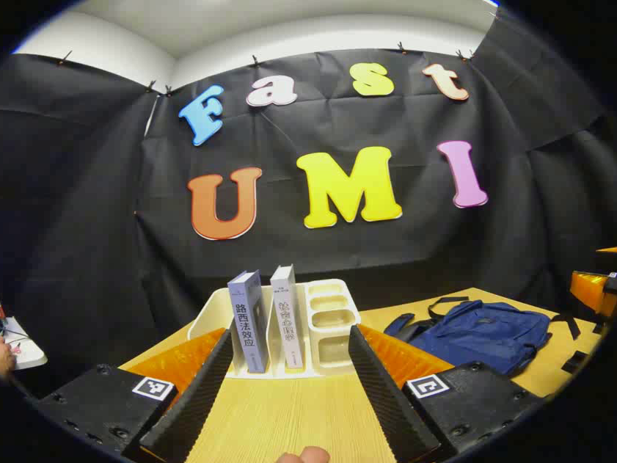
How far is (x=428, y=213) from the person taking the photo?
2.398 feet

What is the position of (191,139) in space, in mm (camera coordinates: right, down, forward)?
(-512, -470, 862)

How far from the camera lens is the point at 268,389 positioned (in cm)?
34.1

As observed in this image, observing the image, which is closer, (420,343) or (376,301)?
(420,343)

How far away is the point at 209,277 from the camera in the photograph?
80.1 cm

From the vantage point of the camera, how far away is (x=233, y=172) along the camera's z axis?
838mm

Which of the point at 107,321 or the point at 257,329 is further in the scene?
the point at 107,321

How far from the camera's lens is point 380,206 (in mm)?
777

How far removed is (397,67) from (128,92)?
4.513ft

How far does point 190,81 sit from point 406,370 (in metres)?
1.54

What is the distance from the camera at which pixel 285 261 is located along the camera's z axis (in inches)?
31.16

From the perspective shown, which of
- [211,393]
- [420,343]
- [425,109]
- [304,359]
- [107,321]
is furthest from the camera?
[425,109]

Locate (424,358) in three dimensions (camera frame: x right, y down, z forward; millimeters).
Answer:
(60, 73, 91)

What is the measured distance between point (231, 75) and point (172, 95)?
358mm

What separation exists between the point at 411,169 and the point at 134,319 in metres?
1.27

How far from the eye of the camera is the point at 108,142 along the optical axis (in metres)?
0.67

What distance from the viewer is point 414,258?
2.416 feet

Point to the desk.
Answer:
[296, 419]
